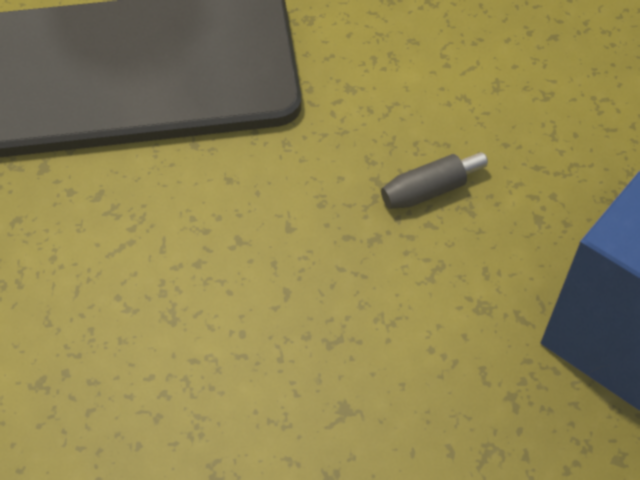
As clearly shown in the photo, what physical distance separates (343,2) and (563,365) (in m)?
0.179

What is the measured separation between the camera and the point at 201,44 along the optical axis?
35.5cm

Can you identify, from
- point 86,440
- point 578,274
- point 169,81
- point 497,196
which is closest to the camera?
point 578,274

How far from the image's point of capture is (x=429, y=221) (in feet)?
1.041

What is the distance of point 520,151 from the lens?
0.334m

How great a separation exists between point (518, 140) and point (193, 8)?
0.139 meters

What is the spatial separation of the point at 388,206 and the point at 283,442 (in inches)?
3.56

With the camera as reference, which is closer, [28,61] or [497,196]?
[497,196]

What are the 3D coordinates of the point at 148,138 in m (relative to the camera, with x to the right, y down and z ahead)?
(-0.063, -0.037, 0.336)

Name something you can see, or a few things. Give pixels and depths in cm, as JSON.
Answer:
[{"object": "plug", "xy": [430, 180], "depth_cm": 31.3}]

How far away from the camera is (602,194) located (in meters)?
0.323

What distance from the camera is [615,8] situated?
1.233 ft

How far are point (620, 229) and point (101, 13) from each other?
225 mm

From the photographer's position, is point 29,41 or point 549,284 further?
point 29,41

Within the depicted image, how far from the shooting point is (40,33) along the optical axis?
0.360 m

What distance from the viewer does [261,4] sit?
368 mm

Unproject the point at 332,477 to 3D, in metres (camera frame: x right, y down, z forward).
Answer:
(0.004, 0.069, 0.267)

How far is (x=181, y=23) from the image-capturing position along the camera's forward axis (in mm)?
362
